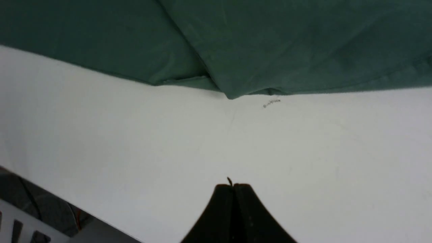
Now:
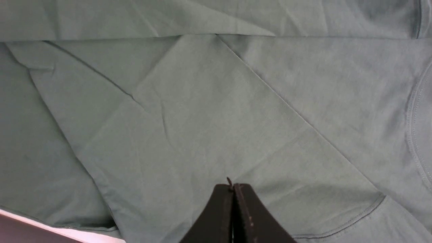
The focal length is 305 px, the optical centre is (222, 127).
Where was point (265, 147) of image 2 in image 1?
[350, 171]
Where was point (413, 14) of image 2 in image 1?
out of view
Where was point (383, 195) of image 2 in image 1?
out of view
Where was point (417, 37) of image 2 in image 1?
out of view
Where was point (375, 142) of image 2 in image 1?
out of view
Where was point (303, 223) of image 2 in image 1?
out of view
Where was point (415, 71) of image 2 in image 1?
out of view
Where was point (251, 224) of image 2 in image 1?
on the gripper
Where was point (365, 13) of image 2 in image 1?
out of view
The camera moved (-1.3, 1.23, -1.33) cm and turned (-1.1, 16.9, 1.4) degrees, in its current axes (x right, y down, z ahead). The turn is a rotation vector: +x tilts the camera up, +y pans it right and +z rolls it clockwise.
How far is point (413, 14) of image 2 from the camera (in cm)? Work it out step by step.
Same point in image 1: out of view, so can't triangulate
Depth by eye: about 30.6 cm
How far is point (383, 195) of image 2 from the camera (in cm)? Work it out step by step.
Same point in image 1: out of view, so can't triangulate
Depth by eye: about 30.9 cm
